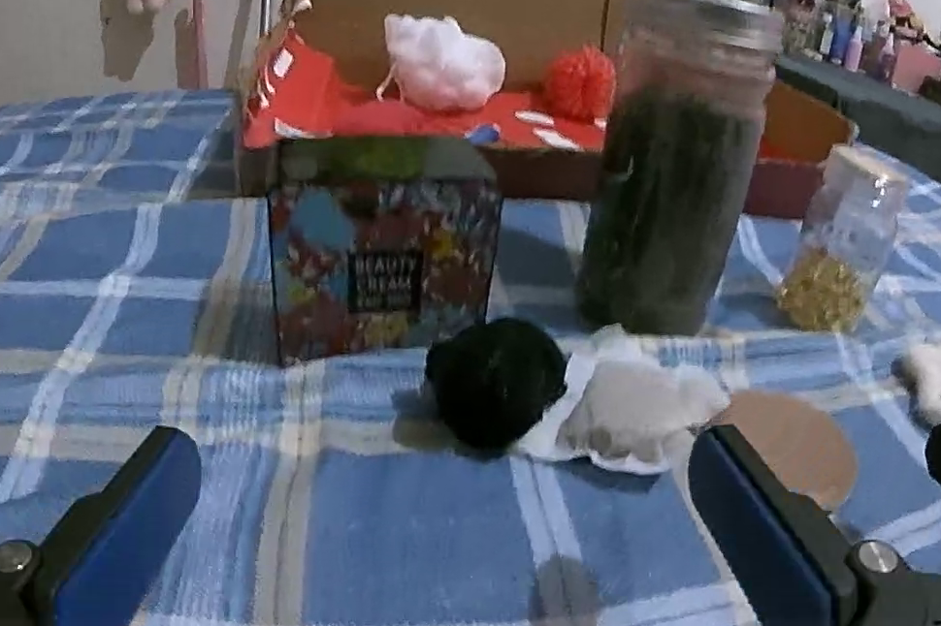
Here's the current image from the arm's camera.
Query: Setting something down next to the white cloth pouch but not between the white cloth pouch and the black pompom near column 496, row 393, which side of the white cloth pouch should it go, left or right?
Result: Right
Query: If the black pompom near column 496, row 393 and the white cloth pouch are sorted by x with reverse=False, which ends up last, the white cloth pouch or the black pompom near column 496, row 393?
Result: The white cloth pouch
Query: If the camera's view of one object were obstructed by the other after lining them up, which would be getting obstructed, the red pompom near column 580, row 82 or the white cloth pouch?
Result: The red pompom
